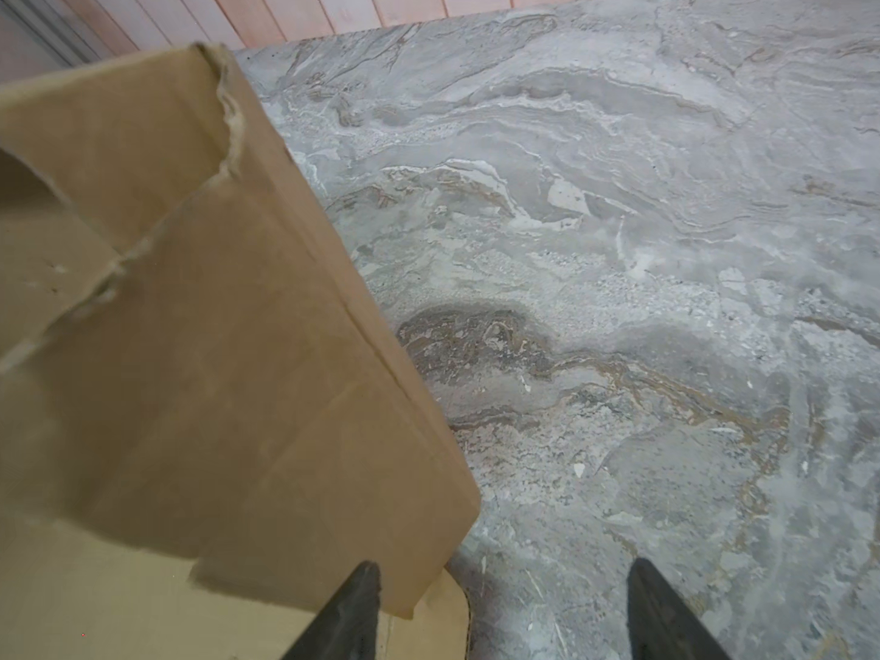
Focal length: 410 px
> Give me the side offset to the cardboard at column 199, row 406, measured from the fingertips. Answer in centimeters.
5.2 to the left
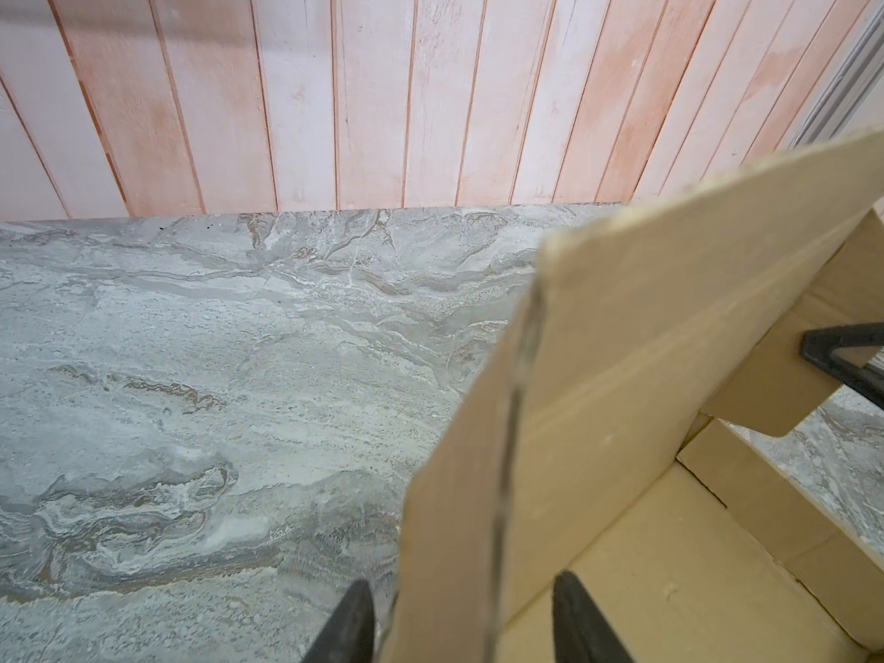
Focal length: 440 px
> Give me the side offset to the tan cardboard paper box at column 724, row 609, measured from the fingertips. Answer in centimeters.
17.2 to the right
